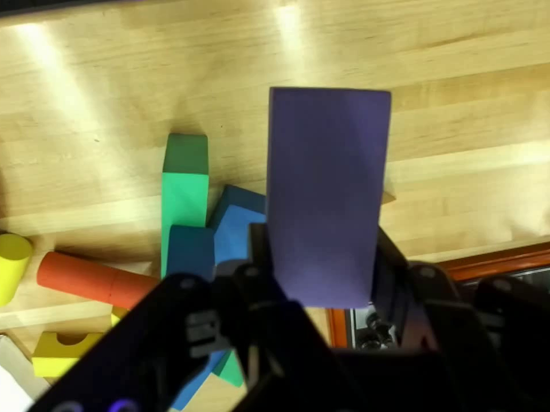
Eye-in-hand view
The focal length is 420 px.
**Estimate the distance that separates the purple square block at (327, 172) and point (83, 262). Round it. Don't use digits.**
fourteen inches

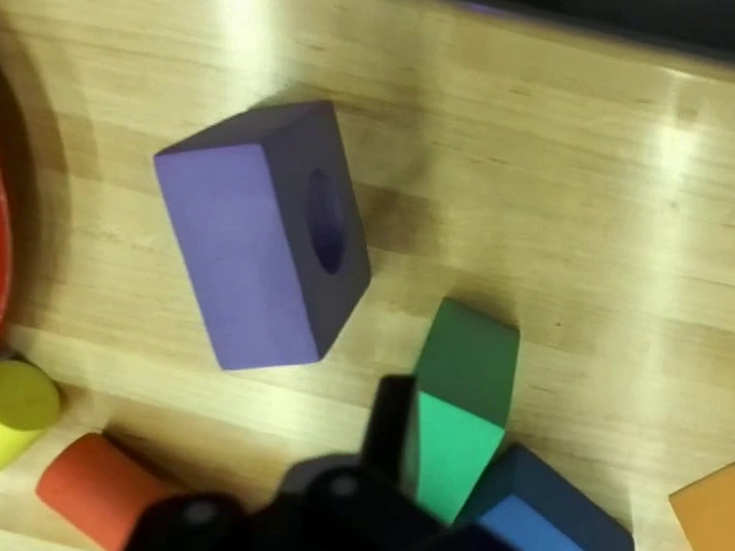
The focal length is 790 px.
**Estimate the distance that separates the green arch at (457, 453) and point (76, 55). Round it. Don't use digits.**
eight inches

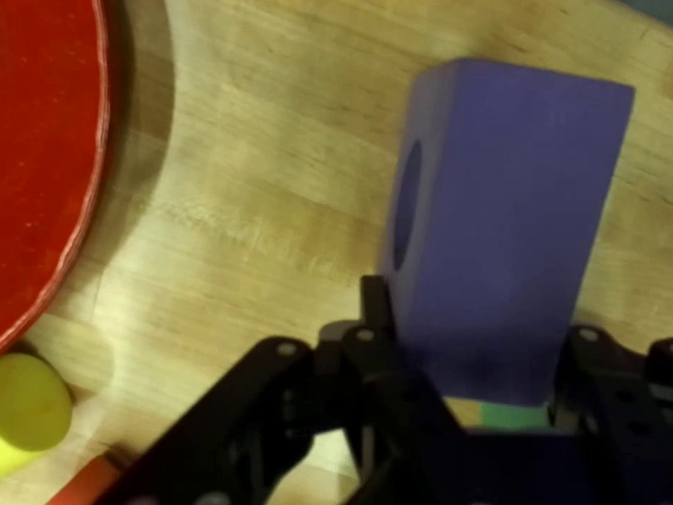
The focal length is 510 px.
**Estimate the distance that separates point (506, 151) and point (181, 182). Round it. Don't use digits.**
five inches

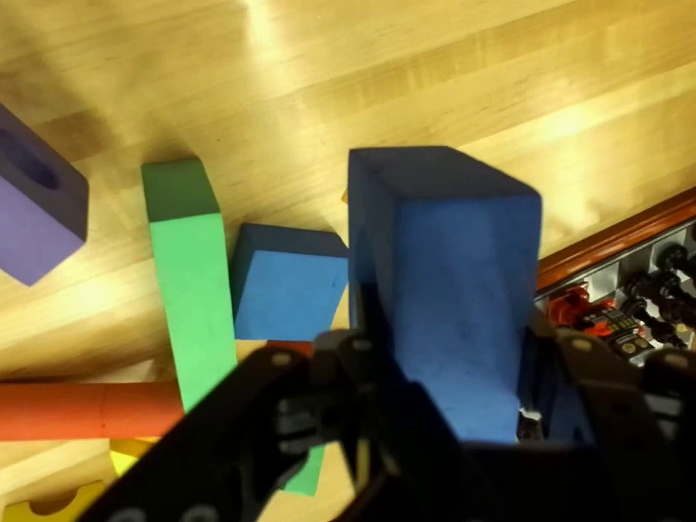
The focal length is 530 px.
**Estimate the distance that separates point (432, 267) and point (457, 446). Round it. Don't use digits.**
two inches

